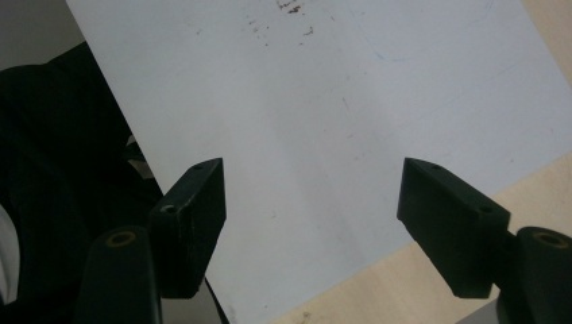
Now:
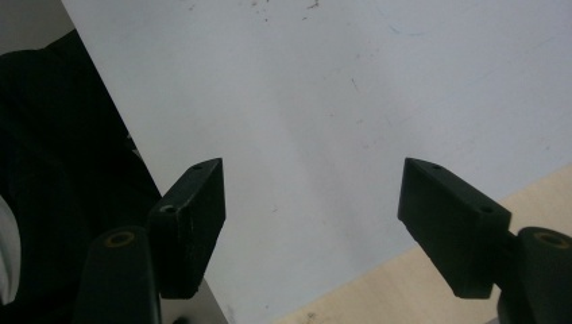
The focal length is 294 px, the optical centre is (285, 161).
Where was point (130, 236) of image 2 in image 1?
on the gripper
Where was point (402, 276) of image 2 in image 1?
[389, 276]
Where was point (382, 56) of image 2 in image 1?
[369, 78]
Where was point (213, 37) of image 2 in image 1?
[218, 58]
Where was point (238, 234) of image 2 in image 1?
[238, 238]
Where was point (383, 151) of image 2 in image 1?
[371, 163]
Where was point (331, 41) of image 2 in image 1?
[324, 64]
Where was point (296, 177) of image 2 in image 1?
[292, 186]
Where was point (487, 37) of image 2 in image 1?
[459, 64]
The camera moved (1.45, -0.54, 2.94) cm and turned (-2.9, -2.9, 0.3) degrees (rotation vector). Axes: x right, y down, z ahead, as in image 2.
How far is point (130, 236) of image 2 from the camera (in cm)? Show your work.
Same point in image 1: it moves with the camera, so can't triangulate
Depth by eye ≈ 6.7 cm
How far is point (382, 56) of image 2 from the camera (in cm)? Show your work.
Same point in image 1: (369, 78)
Lens distortion: small
With the camera's turn undone = (369, 78) rotated by (2.9, 2.9, -0.3) degrees = (386, 60)
Shift in x = 386 − 382 = 4 px, too small to triangulate
Depth by eye ≈ 31.3 cm
